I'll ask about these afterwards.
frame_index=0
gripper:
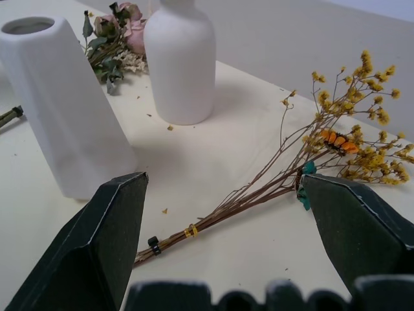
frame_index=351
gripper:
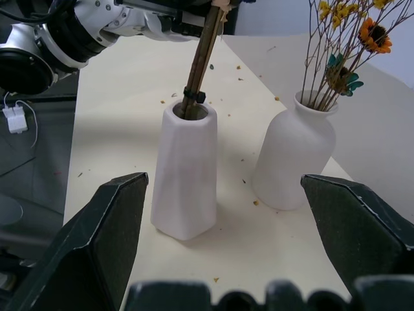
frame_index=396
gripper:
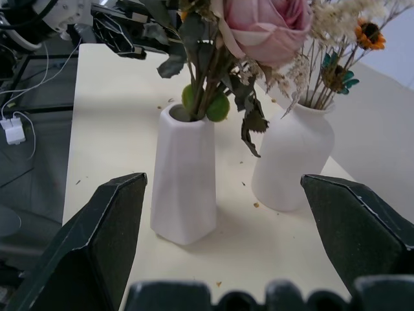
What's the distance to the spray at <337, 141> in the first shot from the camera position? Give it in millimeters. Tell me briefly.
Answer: Roughly 241 mm from the viewpoint.
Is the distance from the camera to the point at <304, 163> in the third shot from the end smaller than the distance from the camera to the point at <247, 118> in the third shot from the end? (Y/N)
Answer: Y
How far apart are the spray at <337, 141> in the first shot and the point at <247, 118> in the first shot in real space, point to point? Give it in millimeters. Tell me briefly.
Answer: Just about 119 mm.
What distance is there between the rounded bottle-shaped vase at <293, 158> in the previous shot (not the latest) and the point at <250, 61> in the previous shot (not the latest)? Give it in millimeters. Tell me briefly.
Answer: Straight line: 474 mm.
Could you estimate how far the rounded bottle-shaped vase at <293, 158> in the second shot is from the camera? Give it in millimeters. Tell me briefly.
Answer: Around 284 mm.
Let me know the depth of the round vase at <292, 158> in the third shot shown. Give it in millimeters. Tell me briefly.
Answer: Around 282 mm.
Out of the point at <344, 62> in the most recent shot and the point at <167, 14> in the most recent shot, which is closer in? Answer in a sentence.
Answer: The point at <167, 14> in the most recent shot is nearer.
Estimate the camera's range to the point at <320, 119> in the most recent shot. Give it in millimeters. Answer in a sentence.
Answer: It's about 268 mm away.
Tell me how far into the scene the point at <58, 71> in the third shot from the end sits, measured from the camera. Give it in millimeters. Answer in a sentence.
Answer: The depth is 170 mm.
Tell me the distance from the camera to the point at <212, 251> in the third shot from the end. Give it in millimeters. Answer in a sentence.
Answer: That's 210 mm.
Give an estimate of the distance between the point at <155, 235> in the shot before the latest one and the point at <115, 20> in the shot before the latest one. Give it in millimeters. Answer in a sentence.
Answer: They're about 236 mm apart.
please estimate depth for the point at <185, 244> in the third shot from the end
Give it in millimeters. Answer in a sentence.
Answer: I'd estimate 214 mm.
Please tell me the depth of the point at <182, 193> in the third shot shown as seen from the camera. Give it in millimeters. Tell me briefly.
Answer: 243 mm from the camera.
